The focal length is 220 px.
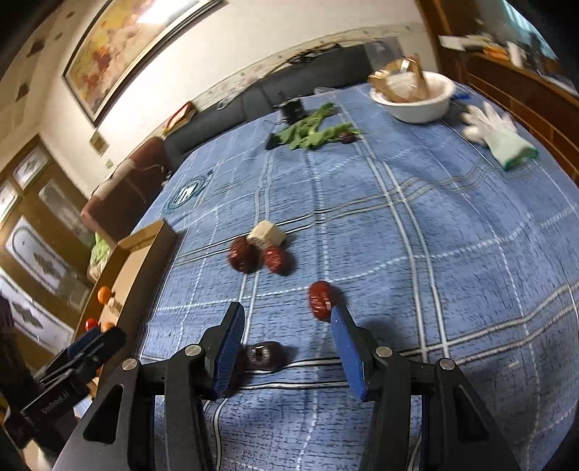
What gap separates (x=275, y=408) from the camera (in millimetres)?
122

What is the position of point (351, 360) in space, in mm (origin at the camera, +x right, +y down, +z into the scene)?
(25, 43, 77)

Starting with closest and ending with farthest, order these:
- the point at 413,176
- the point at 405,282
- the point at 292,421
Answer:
the point at 292,421 → the point at 405,282 → the point at 413,176

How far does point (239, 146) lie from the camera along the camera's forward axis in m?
0.528

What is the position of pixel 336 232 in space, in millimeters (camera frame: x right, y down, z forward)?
(48, -17, 207)

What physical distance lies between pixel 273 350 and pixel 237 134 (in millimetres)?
644

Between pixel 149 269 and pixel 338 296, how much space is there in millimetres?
270

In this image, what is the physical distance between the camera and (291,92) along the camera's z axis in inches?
41.47

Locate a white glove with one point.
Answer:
(499,134)

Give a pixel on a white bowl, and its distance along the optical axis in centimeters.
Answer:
[417, 112], 23.6 centimeters

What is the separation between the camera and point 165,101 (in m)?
1.354

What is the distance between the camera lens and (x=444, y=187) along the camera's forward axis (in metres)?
0.176

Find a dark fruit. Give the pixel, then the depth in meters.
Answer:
(264, 356), 0.138 meters

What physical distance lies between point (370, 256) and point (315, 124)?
336 mm

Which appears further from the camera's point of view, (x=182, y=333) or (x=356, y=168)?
(x=356, y=168)

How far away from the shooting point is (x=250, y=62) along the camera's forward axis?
3.622 ft

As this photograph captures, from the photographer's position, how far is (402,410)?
0.146 ft

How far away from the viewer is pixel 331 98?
1.612ft

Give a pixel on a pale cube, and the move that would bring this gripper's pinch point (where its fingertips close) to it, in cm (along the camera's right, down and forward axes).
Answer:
(266, 234), offset (-2.0, -5.1, 8.3)

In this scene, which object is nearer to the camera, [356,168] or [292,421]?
[292,421]

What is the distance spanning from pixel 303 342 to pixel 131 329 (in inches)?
9.43
